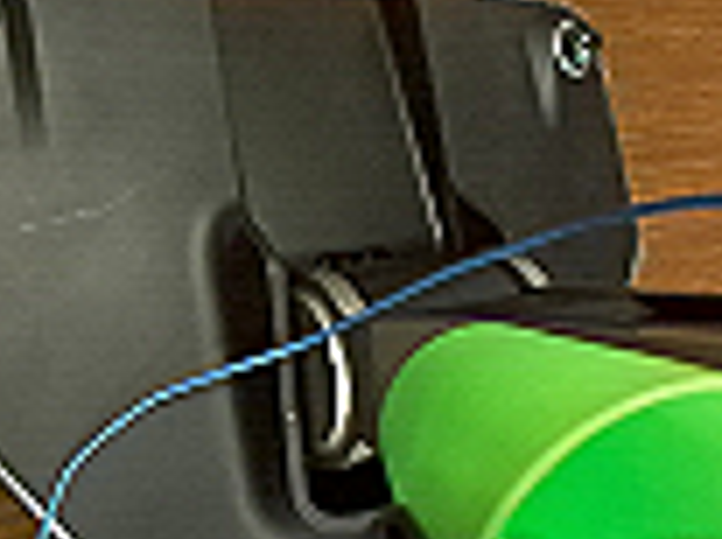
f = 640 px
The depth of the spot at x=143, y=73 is 419 mm.
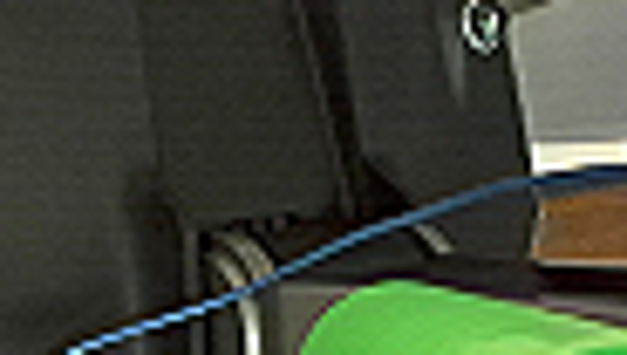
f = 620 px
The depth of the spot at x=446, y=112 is 627 mm.
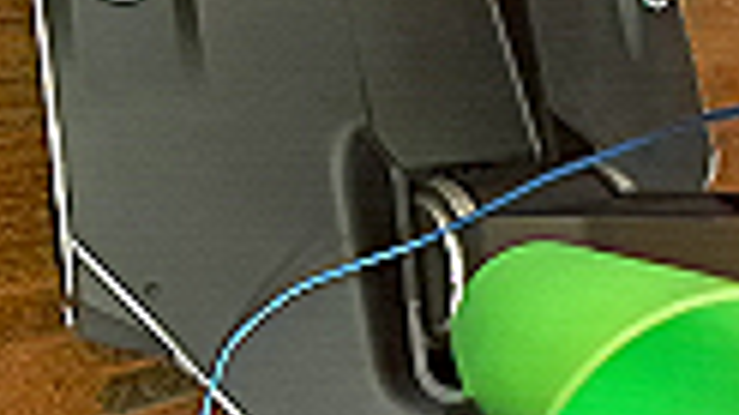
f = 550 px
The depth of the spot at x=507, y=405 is 119 mm.
